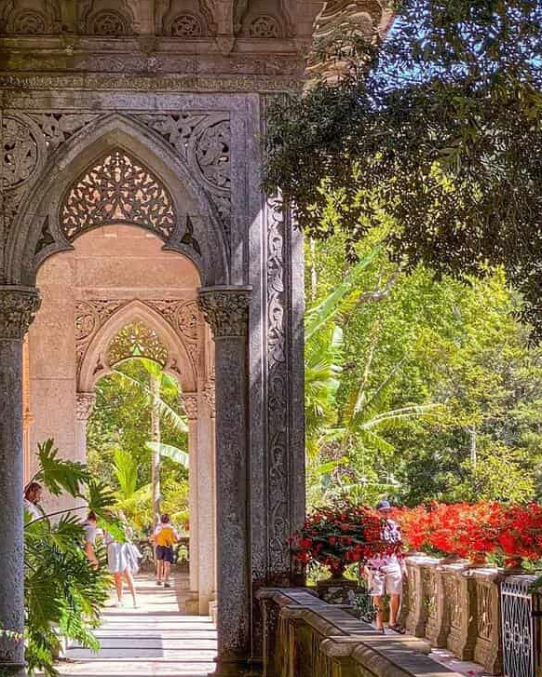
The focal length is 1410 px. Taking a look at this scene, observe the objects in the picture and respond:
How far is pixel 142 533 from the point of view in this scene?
141ft

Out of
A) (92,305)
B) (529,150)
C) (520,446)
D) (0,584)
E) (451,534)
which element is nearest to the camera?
(529,150)

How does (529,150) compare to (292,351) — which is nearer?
(529,150)

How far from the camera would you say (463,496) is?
29534 millimetres

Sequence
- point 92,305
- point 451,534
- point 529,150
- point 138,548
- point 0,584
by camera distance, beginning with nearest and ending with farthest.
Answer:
point 529,150, point 0,584, point 451,534, point 92,305, point 138,548

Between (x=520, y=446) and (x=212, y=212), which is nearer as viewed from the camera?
(x=212, y=212)

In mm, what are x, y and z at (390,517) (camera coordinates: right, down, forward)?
(1278, 1909, 15011)

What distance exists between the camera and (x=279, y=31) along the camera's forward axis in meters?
11.3

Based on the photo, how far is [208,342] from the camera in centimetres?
2056

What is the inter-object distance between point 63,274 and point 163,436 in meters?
20.1

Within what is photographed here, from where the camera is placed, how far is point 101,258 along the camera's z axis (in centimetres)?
1915

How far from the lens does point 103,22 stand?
11.1 m

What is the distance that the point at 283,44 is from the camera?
443 inches

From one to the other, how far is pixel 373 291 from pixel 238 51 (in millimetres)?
18325

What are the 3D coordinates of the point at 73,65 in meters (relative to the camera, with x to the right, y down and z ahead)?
(-1.54, -2.12, 11.08)

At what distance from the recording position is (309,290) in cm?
2910

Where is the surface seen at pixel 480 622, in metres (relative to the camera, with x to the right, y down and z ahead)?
(2.04, 2.76, 13.65)

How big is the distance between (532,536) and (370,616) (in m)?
1.86

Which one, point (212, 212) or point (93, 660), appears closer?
point (212, 212)

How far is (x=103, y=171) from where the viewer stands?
37.1 ft

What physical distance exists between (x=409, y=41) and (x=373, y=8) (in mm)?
5460

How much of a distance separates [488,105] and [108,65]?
5.07 metres

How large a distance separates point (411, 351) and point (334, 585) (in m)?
20.8
